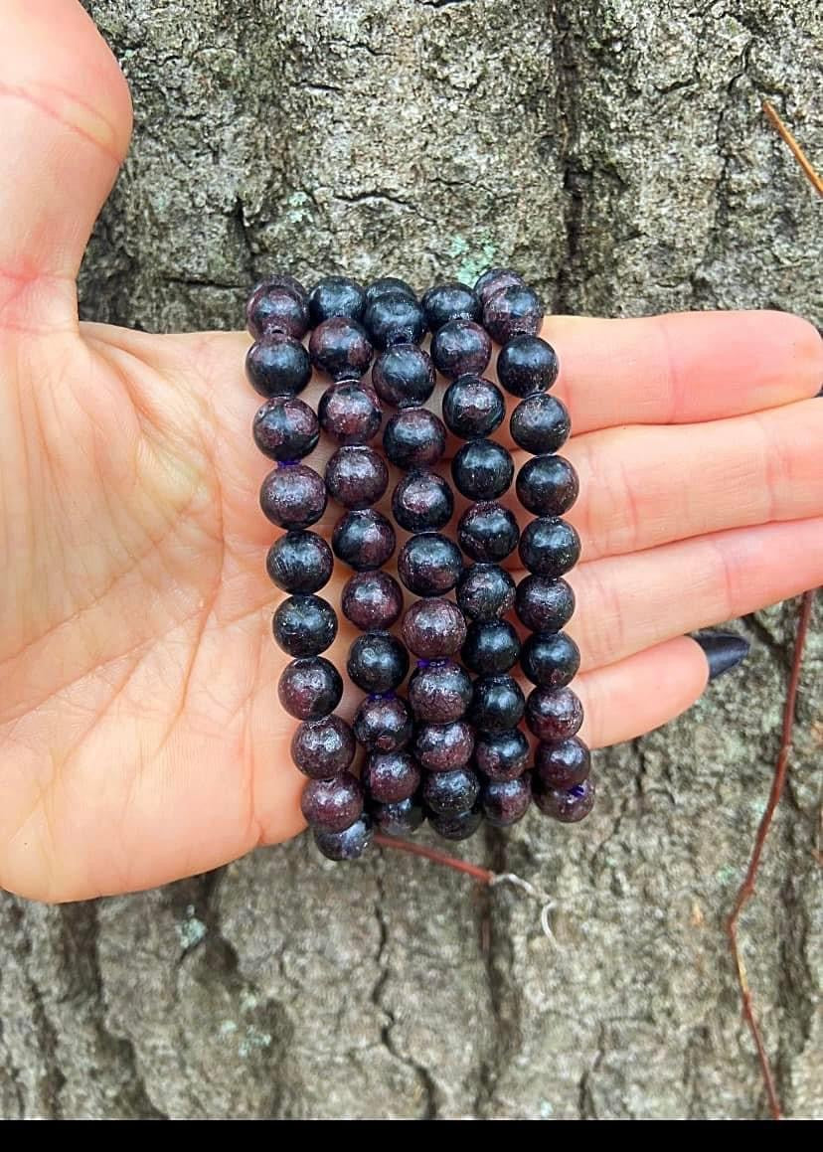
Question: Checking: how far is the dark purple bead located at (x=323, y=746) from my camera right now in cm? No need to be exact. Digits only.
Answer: 19

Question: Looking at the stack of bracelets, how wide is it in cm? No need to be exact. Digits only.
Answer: 4

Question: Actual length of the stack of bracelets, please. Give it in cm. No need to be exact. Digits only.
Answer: 7

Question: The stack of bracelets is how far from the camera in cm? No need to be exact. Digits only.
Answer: 19

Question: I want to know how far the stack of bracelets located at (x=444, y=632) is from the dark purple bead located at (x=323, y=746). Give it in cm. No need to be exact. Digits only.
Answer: 2

